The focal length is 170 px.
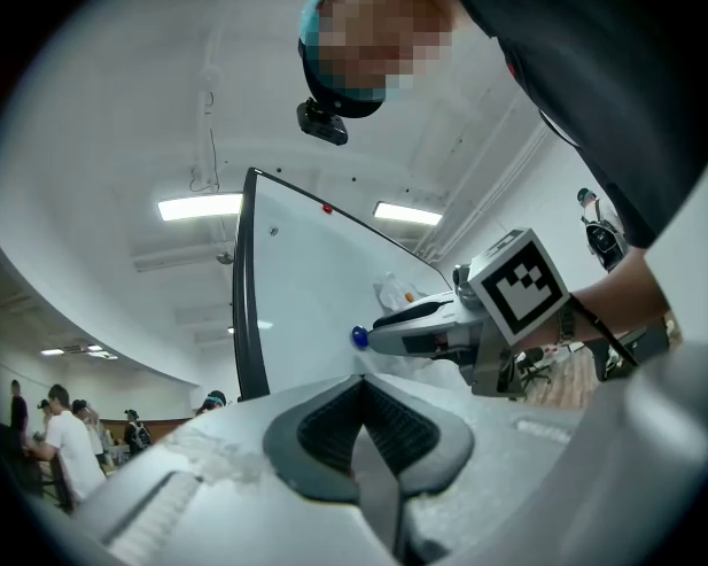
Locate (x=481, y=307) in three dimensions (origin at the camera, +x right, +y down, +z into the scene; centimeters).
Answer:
(11.1, 2.1, 13.0)

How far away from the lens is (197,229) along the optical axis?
2.087 meters

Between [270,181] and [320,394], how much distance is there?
16.74 inches

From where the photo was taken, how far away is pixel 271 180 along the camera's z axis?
1.141 ft

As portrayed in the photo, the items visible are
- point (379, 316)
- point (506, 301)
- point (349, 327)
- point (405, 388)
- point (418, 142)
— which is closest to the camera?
point (405, 388)

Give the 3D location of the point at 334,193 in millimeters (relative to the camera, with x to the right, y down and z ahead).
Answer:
(-310, -1419, 2567)

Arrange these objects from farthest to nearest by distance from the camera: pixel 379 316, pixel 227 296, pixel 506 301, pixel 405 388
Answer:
pixel 227 296, pixel 379 316, pixel 506 301, pixel 405 388

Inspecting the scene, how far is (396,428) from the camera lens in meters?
0.068

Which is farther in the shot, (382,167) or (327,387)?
(382,167)

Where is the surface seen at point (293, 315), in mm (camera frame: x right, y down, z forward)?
(-67, 35, 184)

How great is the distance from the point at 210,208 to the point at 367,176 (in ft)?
7.179

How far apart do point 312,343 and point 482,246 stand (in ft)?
13.360

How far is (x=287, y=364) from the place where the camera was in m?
0.145

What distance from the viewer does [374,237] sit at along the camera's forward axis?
58.4cm

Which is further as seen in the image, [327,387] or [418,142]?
[418,142]

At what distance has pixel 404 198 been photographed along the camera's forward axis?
3.012 metres

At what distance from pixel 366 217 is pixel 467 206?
229.9 cm

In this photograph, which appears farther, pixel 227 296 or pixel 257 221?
pixel 227 296

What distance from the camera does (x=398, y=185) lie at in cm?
275.7

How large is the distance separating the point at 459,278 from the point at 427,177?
11.292ft

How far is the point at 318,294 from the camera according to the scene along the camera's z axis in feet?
0.758

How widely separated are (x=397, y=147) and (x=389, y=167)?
0.327 meters

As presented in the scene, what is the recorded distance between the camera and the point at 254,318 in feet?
0.491
